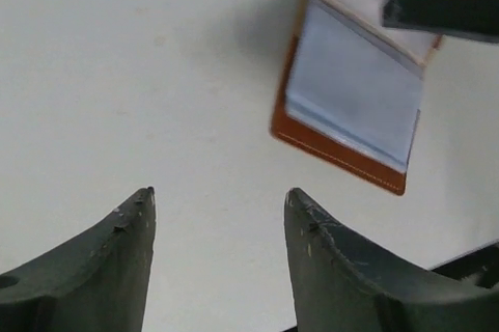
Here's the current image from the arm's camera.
Question: What distance along the pointing axis separates the jaws from the card holder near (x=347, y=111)?
Options: 88 mm | 174 mm
Answer: 88 mm

Question: sideways offset the card holder vs gripper
Options: 69 mm to the left | 69 mm to the right
Answer: 69 mm to the right

